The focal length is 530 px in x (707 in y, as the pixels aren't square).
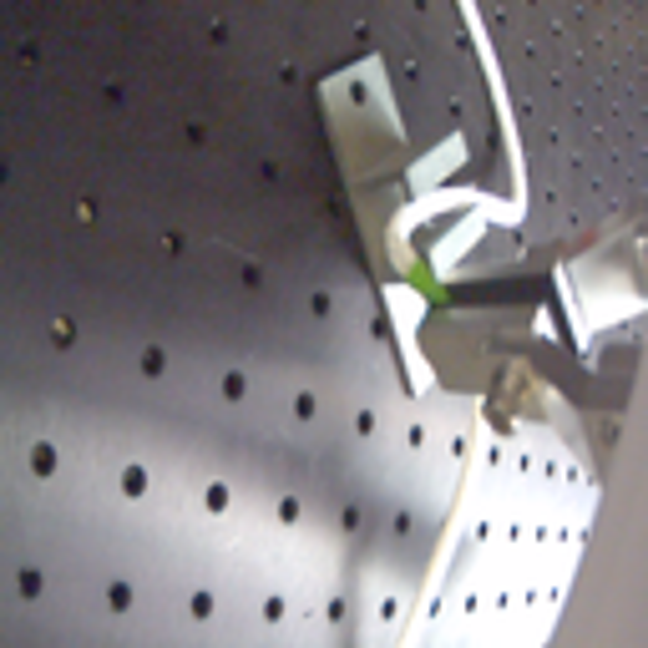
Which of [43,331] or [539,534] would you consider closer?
[43,331]

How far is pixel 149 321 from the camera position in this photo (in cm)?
13.6

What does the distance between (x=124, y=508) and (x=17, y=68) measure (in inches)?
3.59

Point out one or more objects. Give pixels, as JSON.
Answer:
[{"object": "green band", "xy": [432, 291]}]

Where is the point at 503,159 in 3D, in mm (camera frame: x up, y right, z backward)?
(56, 77, -222)

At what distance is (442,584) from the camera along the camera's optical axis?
203 millimetres

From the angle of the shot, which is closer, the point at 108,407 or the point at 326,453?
the point at 108,407

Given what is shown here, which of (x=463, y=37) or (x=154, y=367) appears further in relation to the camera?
(x=463, y=37)

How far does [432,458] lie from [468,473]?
16mm

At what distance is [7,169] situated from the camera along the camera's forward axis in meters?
0.12

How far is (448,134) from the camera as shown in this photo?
163 mm

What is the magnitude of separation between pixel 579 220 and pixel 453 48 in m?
0.11

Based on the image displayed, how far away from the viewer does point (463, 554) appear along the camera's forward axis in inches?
8.27

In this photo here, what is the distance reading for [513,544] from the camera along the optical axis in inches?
9.11

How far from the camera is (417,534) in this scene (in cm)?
19.4

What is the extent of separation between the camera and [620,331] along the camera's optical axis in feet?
0.97

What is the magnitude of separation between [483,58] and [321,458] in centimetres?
14.2

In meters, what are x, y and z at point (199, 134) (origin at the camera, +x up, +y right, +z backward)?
(0.043, -0.038, -0.150)
